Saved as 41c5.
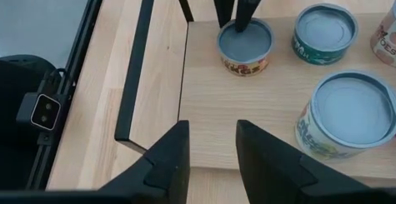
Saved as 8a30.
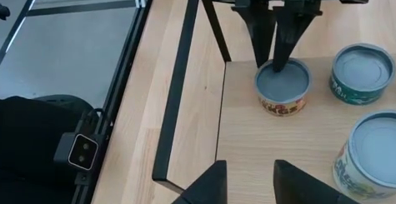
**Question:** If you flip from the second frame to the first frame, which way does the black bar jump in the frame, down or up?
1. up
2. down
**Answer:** 1

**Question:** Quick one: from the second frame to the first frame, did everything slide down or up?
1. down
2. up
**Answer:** 2

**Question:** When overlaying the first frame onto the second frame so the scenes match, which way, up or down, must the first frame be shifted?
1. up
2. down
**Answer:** 2

